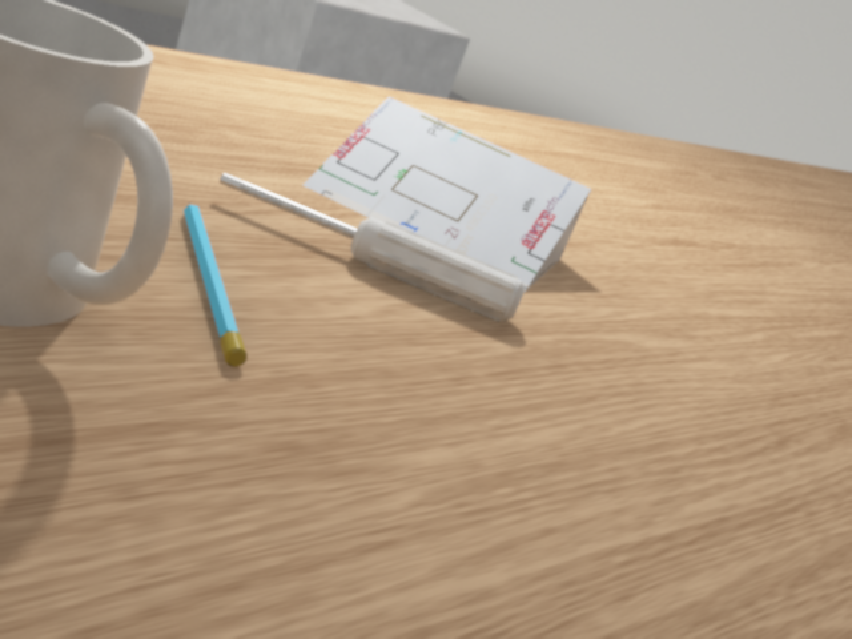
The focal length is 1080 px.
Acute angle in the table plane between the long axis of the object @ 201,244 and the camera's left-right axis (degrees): 71 degrees
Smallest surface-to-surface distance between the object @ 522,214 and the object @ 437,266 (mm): 42 millimeters
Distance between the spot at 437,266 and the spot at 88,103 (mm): 201 millimeters
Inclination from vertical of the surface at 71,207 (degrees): 0 degrees
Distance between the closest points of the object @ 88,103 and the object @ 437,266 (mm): 121 millimeters
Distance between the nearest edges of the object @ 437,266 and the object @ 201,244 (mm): 27 millimeters
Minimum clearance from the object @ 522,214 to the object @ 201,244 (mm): 103 millimeters
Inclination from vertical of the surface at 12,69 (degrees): 0 degrees
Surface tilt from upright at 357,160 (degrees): 62 degrees
